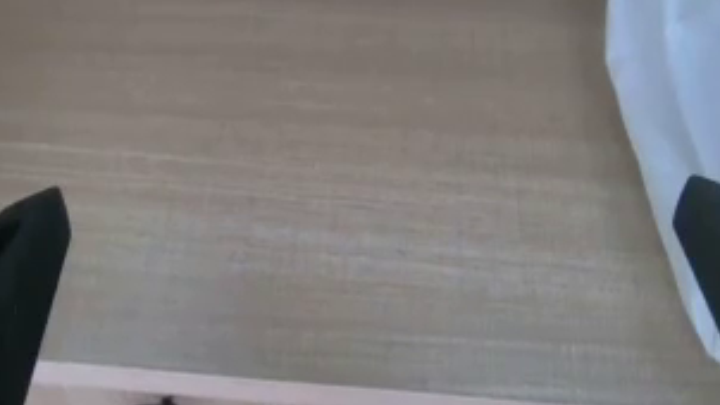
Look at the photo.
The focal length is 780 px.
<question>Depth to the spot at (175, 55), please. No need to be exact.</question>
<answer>0.46 m.</answer>
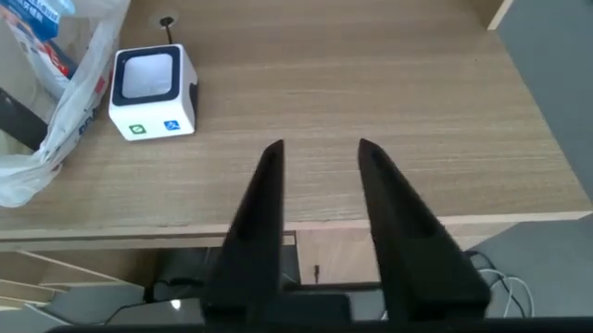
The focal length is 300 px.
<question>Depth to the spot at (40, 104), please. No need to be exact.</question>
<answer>0.40 m.</answer>
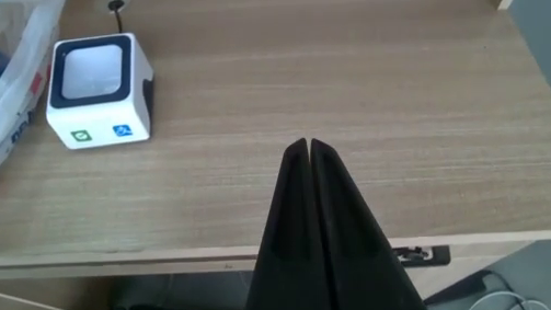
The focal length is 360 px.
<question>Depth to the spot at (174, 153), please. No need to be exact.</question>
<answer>0.39 m.</answer>
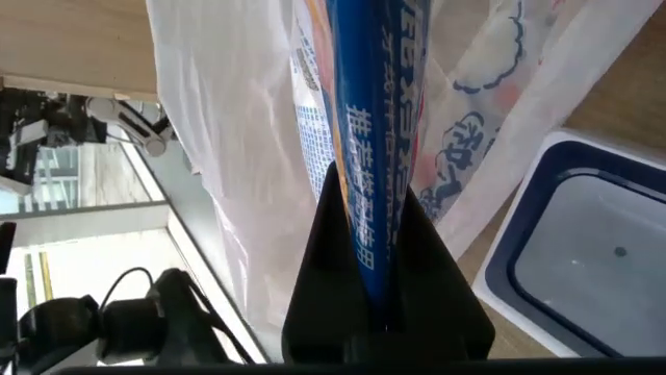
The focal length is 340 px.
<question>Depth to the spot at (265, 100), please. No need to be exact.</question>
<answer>0.18 m.</answer>
